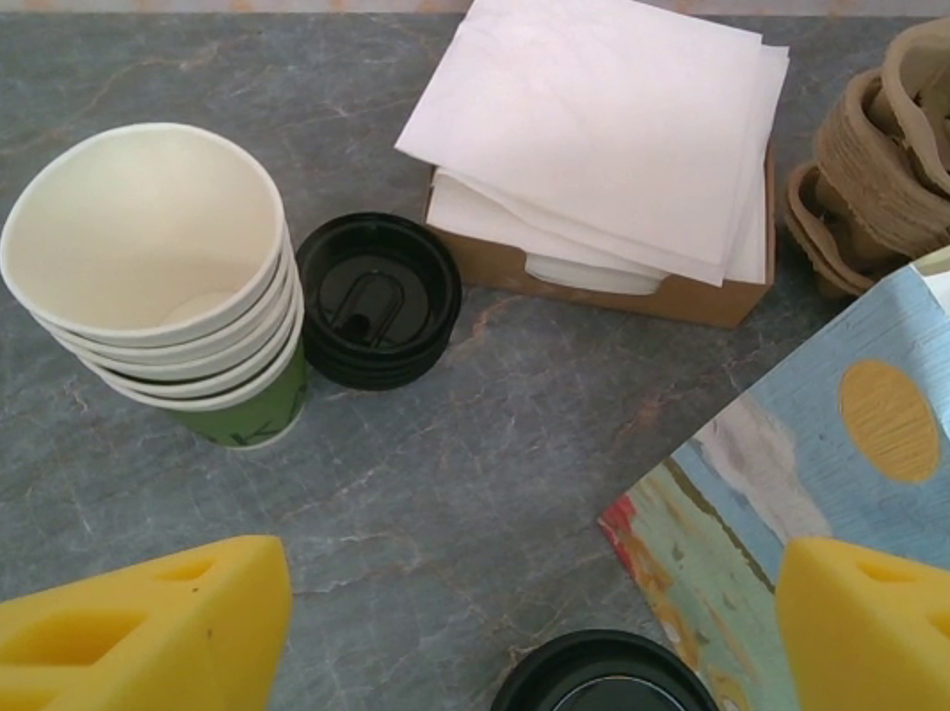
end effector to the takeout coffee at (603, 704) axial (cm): 8
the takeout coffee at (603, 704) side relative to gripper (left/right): right
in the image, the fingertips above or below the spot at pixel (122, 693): above
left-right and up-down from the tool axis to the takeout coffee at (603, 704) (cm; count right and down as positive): (2, 15)
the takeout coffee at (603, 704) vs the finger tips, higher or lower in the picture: lower
